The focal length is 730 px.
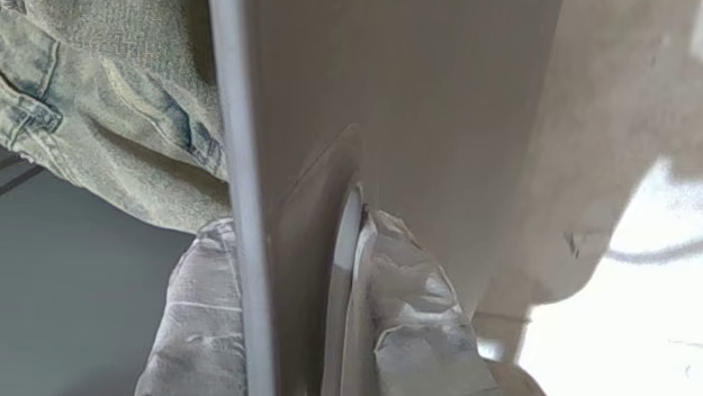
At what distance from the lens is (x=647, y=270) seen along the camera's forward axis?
25.11 inches

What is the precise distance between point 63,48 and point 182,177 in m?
0.083

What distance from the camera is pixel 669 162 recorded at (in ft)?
2.113

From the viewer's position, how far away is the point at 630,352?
24.92 inches

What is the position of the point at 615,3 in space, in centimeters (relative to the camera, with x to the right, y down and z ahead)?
(21.6, -16.0, 66.7)

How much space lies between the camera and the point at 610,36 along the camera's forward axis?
2.183 feet

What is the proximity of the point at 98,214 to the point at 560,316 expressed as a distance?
0.421 meters

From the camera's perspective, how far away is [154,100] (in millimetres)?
307

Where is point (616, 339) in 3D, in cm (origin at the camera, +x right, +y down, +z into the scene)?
(21.7, 11.9, 63.7)

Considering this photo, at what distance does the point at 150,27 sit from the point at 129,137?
80 millimetres

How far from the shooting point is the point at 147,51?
27.6cm

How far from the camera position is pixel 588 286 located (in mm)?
648

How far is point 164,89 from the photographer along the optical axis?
0.957 ft

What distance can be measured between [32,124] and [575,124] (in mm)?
466

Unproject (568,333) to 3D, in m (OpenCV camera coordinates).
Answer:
(0.181, 0.117, 0.647)

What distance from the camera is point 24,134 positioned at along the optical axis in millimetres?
361

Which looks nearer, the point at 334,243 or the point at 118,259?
the point at 334,243

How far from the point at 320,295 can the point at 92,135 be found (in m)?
0.276

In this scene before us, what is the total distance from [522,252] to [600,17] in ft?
0.682
